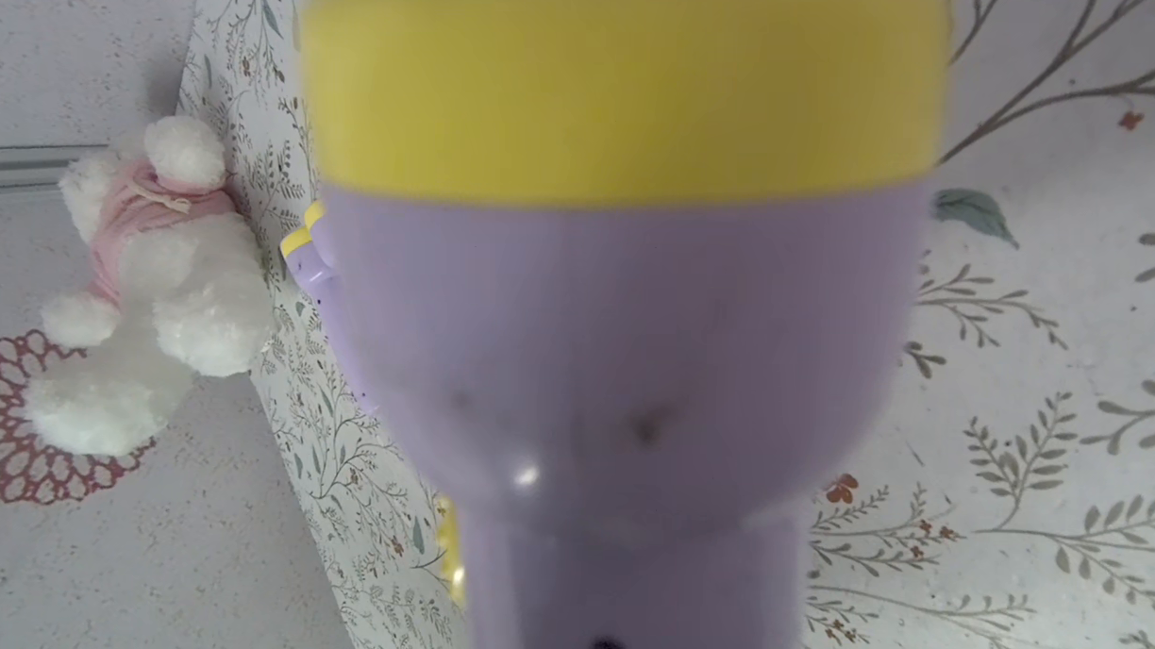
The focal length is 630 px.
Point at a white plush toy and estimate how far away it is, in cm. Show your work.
Location: (171, 309)
Opposite edges: (134, 449), (187, 116)
Size in the image = √((187 − 134)² + (449 − 116)²) = 337 px
Physical size ≈ 25.3 cm
Distance from the camera = focal length × physical size / size in the image = 630 × 25.3 / 337 = 47.3 cm
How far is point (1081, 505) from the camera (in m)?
0.177
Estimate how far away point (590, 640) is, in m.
0.061
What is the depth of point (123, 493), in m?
0.670
